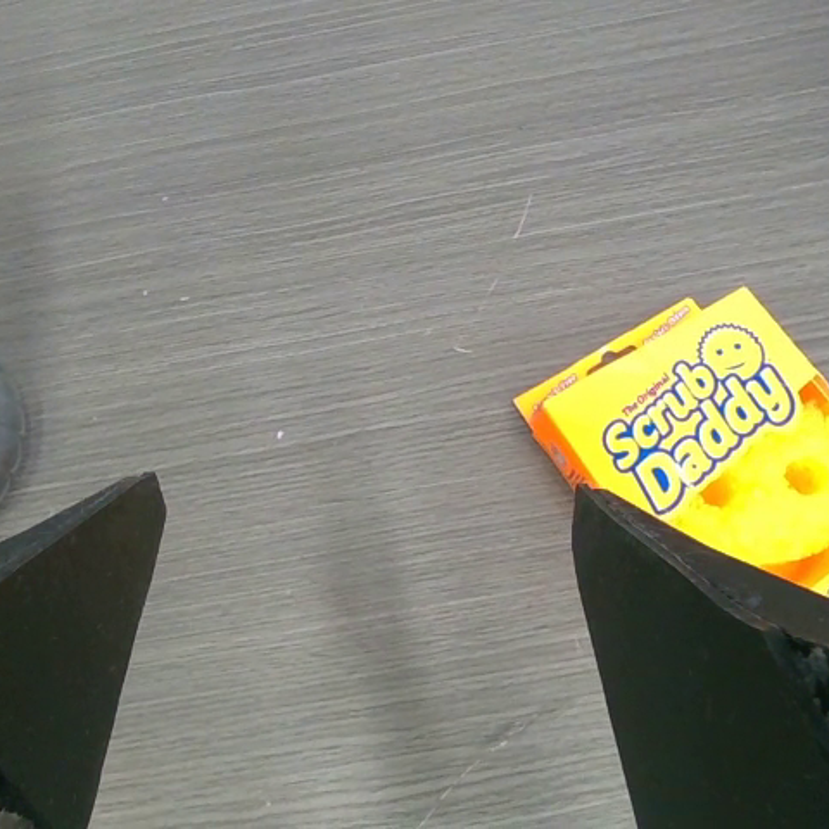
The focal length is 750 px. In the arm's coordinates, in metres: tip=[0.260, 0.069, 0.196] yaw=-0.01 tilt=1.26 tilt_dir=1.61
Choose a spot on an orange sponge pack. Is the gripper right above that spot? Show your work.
Orange sponge pack: at (693, 418)
Going straight down, the gripper lands at: (419, 612)
Error right in the picture ≈ 0.113 m
Error up in the picture ≈ 0.070 m
Picture right, in the arm's axes = (cos(yaw), sin(yaw)) = (cos(-0.01), sin(-0.01)) = (1.000, -0.010)
Picture up, in the arm's axes = (-sin(yaw), cos(yaw)) = (0.010, 1.000)
Move = error right * picture right + error up * picture up = 0.113 * (1.000, -0.010) + 0.070 * (0.010, 1.000) = (0.114, 0.069) m
Goal = tip + move = (0.260, 0.069) + (0.114, 0.069) = (0.374, 0.138) m
Length of the move = sqrt(0.114^2 + 0.069^2) = 0.133 m
Lined up (within 0.02 m)? 0.133 >= 0.02, so no
